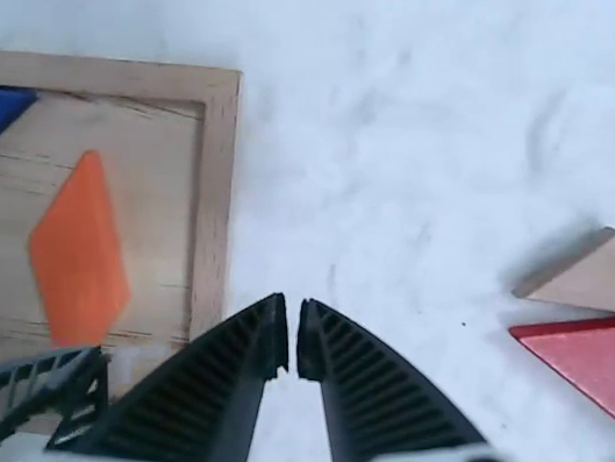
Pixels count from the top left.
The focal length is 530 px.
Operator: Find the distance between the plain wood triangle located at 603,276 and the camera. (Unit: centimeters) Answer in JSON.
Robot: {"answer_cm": 15.3}
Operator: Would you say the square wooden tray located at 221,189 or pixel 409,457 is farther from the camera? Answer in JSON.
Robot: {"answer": "square wooden tray located at 221,189"}
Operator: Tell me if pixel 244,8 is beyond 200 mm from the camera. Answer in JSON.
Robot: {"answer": false}
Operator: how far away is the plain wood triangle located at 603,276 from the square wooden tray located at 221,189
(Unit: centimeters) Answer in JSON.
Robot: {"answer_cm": 11.4}
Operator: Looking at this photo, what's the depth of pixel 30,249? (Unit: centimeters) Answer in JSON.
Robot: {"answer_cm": 16.7}
